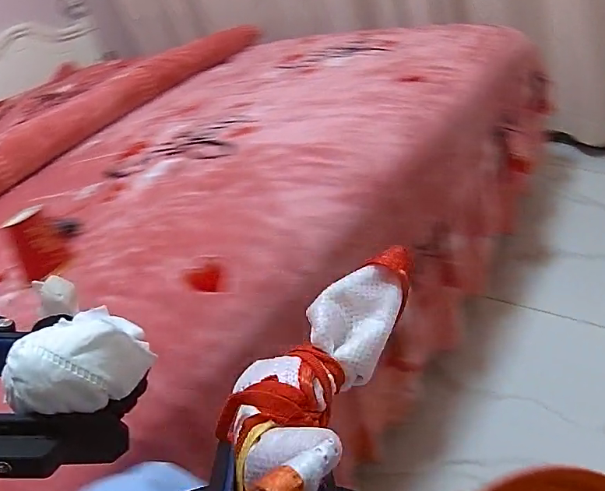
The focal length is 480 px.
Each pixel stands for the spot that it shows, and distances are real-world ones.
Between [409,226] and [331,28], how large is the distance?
1.526 metres

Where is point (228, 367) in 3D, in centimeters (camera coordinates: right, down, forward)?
(-6.3, 10.4, 40.0)

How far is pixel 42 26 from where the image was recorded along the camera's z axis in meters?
2.111

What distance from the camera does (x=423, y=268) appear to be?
2.263 feet

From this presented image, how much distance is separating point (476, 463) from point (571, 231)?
30.28 inches

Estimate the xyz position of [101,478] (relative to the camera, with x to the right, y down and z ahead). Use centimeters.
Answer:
(-14.9, 16.8, 30.3)

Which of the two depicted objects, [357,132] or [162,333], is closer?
[162,333]

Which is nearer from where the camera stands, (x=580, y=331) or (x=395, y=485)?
(x=395, y=485)

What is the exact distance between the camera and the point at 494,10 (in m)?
1.459

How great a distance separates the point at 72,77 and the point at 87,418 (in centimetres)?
215.7

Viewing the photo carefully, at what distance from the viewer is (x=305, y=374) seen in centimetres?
11.9

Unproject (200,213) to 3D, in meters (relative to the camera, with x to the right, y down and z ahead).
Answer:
(-0.116, -0.038, 0.545)

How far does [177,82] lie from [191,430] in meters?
1.365

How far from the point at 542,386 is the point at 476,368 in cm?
14.0

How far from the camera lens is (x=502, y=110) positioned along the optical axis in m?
0.944

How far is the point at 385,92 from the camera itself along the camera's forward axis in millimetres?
785

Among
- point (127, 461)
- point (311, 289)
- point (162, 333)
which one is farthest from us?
point (311, 289)

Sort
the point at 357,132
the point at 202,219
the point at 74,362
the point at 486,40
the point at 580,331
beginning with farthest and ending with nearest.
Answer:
the point at 486,40 → the point at 580,331 → the point at 357,132 → the point at 202,219 → the point at 74,362

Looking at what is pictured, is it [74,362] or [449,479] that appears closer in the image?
[74,362]

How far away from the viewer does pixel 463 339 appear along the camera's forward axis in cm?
96.2

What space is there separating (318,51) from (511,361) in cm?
94.6

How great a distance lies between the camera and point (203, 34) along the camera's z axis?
2.224 metres

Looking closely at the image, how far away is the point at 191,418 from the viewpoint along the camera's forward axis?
366 millimetres
